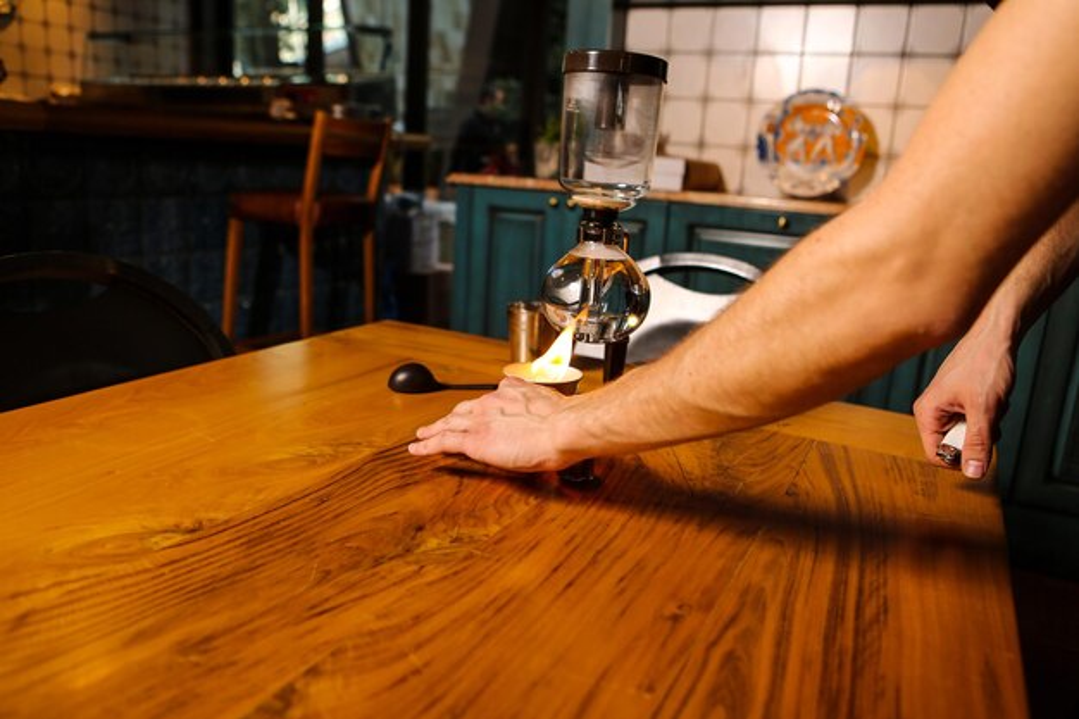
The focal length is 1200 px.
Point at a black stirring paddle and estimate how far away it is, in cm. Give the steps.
Pixel: (424, 381)
Edge pixels: (390, 376), (497, 388)
Apparent size = √((497 − 390)² + (388 − 376)²) = 108 px
Real size ≈ 10.9 cm
Depth = focal length × real size ÷ apparent size = 1200 × 10.9 ÷ 108 = 121.1 cm
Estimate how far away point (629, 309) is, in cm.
118.3
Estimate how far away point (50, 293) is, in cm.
241.0
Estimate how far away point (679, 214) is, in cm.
231.7
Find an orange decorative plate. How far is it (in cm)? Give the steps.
Pixel: (812, 142)
Edge pixels: (769, 168), (862, 114)
Apparent size = √((862 − 769)² + (168 − 114)²) = 108 px
Real size ≈ 21.8 cm
Depth = focal length × real size ÷ apparent size = 1200 × 21.8 ÷ 108 = 242.2 cm
